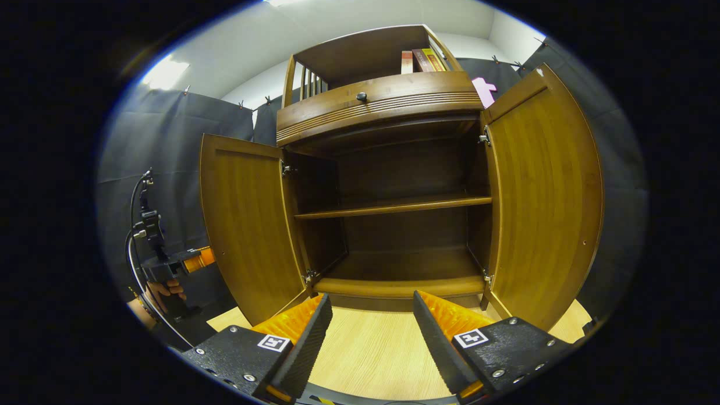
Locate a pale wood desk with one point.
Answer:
(369, 354)

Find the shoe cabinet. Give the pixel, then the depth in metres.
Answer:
(386, 186), 0.849 metres

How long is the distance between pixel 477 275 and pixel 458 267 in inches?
3.98

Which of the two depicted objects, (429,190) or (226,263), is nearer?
(226,263)

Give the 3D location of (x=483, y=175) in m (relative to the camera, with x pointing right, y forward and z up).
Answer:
(0.333, 0.417, 0.085)

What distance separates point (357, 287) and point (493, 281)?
42.6 centimetres

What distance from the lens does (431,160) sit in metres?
0.77

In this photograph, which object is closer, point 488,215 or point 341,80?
point 488,215

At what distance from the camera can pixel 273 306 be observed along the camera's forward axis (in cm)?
41.2

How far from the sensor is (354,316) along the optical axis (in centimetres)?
52.6

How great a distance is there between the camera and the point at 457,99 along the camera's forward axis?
34.2 cm

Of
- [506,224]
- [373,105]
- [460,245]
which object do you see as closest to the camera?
[506,224]

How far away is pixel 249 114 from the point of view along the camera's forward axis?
1.18 m

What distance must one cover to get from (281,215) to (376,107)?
1.423 ft

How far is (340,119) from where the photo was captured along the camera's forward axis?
44.9cm

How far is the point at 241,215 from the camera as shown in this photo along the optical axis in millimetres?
390

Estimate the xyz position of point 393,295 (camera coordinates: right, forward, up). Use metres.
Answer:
(0.101, 0.494, -0.322)

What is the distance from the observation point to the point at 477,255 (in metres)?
0.55

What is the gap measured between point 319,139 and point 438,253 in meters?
0.71
